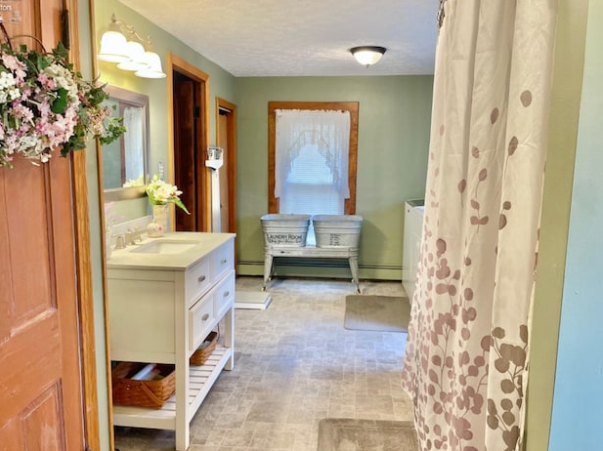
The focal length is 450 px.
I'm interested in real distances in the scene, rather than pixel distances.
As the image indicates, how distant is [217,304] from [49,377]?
1.37 metres

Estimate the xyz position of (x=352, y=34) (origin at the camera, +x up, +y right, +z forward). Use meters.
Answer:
(1.38, 0.37, 3.28)

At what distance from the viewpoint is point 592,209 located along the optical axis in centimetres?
77

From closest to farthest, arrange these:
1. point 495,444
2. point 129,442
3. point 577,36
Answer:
point 577,36, point 495,444, point 129,442

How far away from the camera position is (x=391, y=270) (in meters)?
5.21

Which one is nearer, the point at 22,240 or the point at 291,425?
the point at 22,240

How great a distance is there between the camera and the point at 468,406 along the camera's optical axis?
3.69ft

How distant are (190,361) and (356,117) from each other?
3324 mm

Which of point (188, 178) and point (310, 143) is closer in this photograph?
point (188, 178)

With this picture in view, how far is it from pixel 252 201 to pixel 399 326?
2.30 m

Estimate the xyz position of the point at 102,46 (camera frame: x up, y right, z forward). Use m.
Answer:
(0.89, -0.99, 2.25)

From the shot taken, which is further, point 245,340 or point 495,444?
point 245,340

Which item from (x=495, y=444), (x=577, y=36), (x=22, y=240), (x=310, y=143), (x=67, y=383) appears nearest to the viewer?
(x=577, y=36)

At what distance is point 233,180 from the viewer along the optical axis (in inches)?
202

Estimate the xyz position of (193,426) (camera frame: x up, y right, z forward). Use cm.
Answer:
(-106, -57, 239)

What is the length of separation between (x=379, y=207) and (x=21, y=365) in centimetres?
433

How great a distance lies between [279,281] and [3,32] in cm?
427

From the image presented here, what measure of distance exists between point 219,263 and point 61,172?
1.40 metres

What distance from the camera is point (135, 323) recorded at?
2.14 m

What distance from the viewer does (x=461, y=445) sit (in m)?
1.13

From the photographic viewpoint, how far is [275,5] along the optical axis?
266 cm

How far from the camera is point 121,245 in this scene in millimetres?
2510

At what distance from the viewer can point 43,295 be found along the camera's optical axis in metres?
1.23
